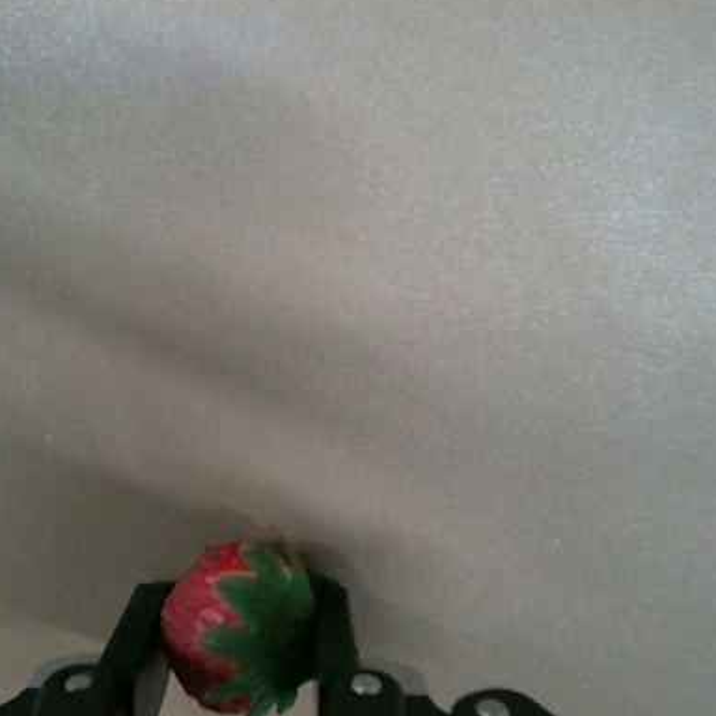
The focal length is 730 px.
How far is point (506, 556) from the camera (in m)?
0.148
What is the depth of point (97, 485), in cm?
14.8
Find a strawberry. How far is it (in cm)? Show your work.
Position in the image: (235, 618)
Edge pixels: (236, 545), (236, 713)
Apparent span = 713 - 545 = 168 px
Actual span ≈ 3.1 cm
Distance = focal length · actual span / apparent span = 730 · 3.1 / 168 = 13.5 cm
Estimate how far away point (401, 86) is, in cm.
12.5
